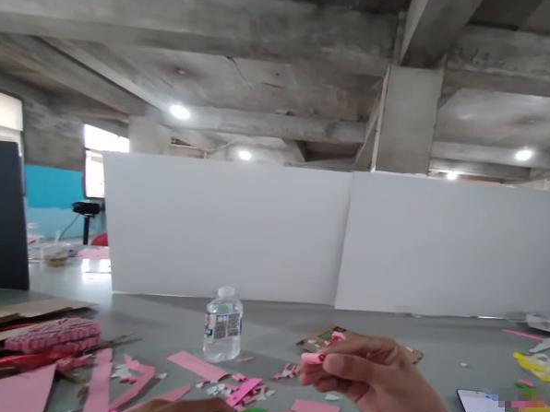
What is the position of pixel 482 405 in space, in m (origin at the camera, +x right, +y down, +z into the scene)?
(0.360, 0.474, 0.384)

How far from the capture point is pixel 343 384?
0.218m

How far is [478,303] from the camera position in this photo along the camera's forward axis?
2.727 ft

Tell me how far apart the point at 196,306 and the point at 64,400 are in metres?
0.433

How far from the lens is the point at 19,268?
133.9cm

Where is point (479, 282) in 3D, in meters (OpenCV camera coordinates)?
(0.695, 0.347, 0.823)

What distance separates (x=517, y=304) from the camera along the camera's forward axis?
0.817 m

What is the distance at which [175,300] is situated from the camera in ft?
3.366

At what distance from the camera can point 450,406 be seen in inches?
15.33

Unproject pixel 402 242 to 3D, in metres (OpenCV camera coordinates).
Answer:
(0.400, 0.153, 0.848)

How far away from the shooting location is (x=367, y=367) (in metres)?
0.179

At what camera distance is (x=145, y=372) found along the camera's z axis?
1.986 ft

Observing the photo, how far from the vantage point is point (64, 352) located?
0.713m
